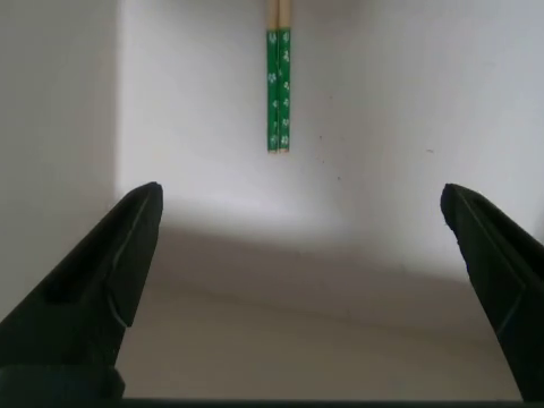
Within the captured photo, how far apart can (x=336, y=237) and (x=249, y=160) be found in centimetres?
8.4

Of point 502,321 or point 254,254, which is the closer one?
point 502,321

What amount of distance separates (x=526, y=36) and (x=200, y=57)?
19.5 centimetres

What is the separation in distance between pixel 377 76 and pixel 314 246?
0.408 feet

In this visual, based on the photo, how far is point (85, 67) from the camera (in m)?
0.191

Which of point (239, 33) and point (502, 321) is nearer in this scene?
point (502, 321)

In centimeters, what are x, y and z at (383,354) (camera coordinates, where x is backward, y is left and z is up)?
(-26.8, -8.1, -10.9)

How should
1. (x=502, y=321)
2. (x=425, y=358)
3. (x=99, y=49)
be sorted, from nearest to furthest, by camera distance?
(x=502, y=321)
(x=99, y=49)
(x=425, y=358)

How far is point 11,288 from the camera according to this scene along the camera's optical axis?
0.549 feet

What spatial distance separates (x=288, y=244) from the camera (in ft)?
0.902

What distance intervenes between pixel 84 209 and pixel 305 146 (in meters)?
0.142

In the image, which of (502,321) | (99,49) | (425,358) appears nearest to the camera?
(502,321)

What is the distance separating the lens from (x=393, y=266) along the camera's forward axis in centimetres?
27.8

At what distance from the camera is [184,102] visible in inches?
9.43

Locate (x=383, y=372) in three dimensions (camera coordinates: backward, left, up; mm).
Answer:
(-251, -76, -115)

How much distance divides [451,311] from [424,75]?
18.1 cm

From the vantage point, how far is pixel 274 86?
0.229 m

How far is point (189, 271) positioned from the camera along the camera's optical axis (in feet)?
0.936

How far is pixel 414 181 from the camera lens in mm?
253

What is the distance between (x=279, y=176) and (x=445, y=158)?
0.367 feet

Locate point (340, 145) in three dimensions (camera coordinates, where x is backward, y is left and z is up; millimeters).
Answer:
(-247, -46, 39)

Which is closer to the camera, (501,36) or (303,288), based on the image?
(501,36)

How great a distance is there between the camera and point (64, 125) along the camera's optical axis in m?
0.184
